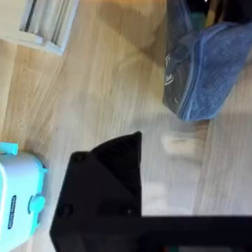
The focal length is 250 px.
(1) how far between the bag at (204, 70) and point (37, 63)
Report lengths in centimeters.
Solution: 27.4
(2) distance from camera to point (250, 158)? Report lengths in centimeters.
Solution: 32.1
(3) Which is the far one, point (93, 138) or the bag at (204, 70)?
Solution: point (93, 138)
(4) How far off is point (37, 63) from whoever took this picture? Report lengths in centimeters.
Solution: 41.9
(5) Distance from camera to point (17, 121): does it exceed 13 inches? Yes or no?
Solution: Yes.
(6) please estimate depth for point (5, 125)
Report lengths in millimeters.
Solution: 432
